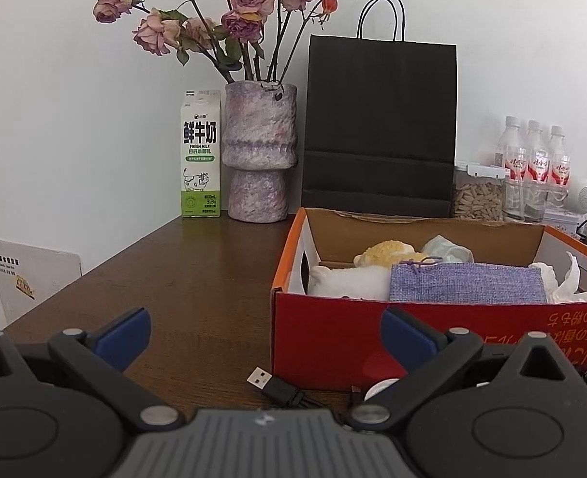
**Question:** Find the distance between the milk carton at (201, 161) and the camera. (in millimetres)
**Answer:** 627 mm.

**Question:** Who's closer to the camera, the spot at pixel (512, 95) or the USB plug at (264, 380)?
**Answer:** Looks like the USB plug at (264, 380).

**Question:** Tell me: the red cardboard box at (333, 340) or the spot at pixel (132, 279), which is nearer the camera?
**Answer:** The red cardboard box at (333, 340) sits closer.

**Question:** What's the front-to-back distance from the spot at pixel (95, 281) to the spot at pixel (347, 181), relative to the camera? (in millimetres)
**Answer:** 227 mm more distance.

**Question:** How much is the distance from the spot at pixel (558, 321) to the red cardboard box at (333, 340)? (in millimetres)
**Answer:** The distance is about 157 mm.

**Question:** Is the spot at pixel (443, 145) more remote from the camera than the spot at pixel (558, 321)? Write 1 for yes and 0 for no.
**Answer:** 1

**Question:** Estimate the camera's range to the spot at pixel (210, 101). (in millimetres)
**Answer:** 607 mm or so.

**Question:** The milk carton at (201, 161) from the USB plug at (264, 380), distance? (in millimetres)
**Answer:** 493 mm

